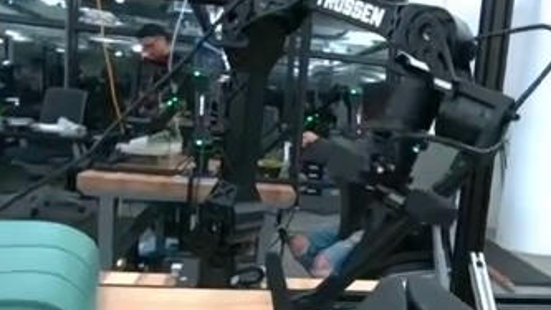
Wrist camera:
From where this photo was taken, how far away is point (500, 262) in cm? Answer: About 441.8 cm from the camera.
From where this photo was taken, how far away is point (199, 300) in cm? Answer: About 39.1 cm from the camera.
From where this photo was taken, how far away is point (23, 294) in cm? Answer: About 24.4 cm from the camera.
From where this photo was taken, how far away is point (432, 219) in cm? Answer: About 54.6 cm from the camera.
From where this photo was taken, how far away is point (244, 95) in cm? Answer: About 73.6 cm from the camera.
